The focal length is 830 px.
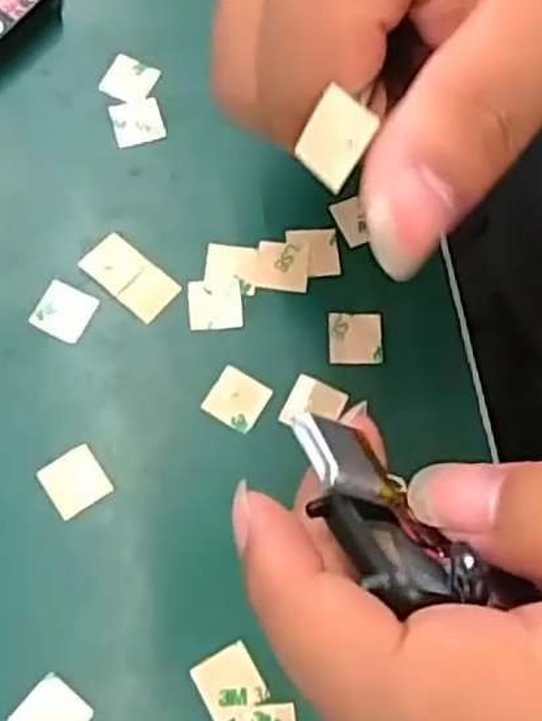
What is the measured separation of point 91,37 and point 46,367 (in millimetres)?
115

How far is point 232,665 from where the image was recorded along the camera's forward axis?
21.3 centimetres

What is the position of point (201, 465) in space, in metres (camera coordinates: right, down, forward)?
(-0.020, 0.029, 0.229)

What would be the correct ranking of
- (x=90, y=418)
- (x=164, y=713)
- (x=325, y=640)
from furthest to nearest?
(x=90, y=418) → (x=164, y=713) → (x=325, y=640)

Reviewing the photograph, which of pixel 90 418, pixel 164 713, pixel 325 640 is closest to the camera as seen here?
pixel 325 640

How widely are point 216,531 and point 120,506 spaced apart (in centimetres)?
2.7

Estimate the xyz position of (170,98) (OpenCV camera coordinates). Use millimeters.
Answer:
(-33, -85, 265)

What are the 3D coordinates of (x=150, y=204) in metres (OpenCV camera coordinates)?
(-0.037, -0.048, 0.251)

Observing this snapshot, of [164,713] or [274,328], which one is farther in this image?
[274,328]

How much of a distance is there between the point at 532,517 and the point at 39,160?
0.598 ft

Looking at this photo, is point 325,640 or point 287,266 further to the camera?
point 287,266

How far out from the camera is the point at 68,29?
0.886 feet

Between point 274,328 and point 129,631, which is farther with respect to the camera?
point 274,328

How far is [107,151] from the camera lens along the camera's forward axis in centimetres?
25.7

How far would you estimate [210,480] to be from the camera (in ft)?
0.746

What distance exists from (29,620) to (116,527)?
0.032 meters

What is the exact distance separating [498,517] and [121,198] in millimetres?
151

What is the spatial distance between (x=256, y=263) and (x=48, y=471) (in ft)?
0.280

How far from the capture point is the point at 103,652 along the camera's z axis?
21.1 centimetres

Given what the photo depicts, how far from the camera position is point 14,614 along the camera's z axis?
0.693 feet

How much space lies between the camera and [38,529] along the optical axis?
0.720ft

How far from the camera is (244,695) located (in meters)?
0.210

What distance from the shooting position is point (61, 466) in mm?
225
